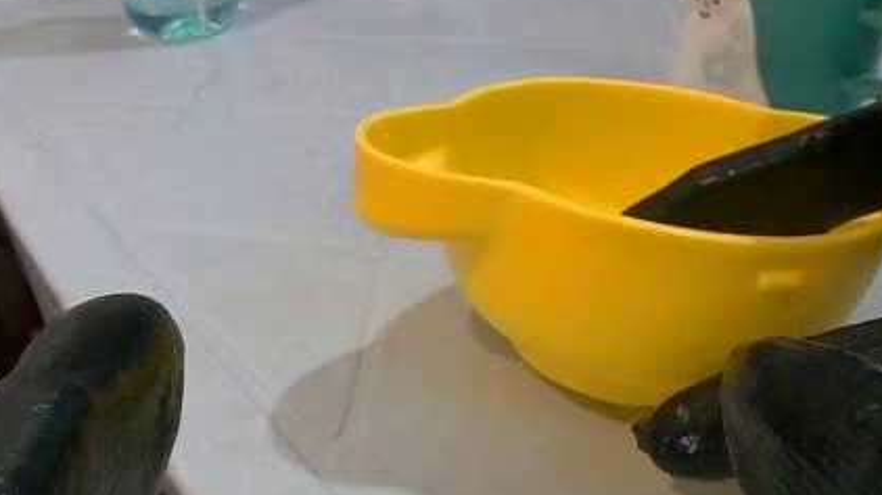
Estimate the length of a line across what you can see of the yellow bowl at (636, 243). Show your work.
Actual size ~ 10.7 cm
Opposite edges: (355, 187), (863, 288)
Size in the image = sqrt((863 - 355)**2 + (288 - 187)**2) = 518 px
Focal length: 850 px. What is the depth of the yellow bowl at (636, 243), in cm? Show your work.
Depth = focal length * actual size / size in the image = 850 * 10.7 / 518 = 17.6 cm
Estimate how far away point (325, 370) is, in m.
0.22
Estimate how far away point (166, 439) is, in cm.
9.6
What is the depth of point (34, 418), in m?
0.07
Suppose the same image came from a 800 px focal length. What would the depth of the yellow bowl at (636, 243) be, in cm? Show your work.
Depth = focal length * actual size / size in the image = 800 * 10.7 / 518 = 16.5 cm
